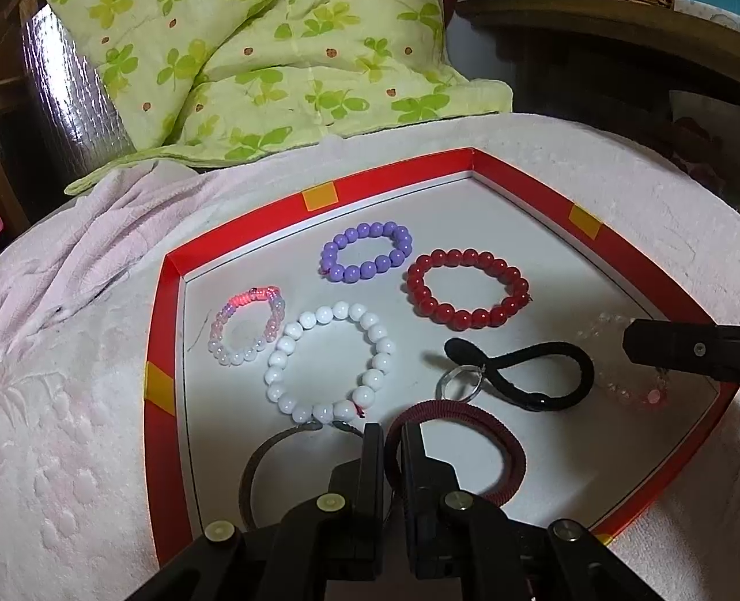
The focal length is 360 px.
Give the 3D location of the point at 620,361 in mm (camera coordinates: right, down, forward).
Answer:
(124, 27, 141)

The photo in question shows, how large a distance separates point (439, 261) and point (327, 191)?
112 millimetres

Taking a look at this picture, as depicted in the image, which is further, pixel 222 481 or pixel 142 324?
pixel 142 324

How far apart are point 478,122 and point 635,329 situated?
45.9 centimetres

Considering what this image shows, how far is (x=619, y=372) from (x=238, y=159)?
520 millimetres

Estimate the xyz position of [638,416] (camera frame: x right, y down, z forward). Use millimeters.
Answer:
(121, 49, 119)

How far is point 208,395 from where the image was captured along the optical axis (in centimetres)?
16.5

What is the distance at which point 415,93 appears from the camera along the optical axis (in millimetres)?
571

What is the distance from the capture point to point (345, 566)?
0.061 m

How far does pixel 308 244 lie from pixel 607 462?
0.725 feet

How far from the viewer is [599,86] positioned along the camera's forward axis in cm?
65.1

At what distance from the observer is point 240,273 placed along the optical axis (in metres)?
0.234

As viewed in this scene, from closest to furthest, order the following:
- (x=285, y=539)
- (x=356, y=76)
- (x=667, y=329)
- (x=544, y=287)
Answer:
1. (x=285, y=539)
2. (x=667, y=329)
3. (x=544, y=287)
4. (x=356, y=76)

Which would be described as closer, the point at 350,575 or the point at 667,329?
the point at 350,575

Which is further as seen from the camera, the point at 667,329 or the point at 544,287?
the point at 544,287

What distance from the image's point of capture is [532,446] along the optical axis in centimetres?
12.2

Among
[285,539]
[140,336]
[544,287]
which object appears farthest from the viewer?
[140,336]

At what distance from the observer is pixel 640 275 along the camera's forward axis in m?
0.161

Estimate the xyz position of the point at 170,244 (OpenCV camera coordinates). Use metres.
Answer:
(-0.219, -0.068, 0.345)

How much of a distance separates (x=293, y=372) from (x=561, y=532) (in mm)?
135

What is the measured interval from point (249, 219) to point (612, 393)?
9.99 inches

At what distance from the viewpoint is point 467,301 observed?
180 mm

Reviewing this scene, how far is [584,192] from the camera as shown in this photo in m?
0.278
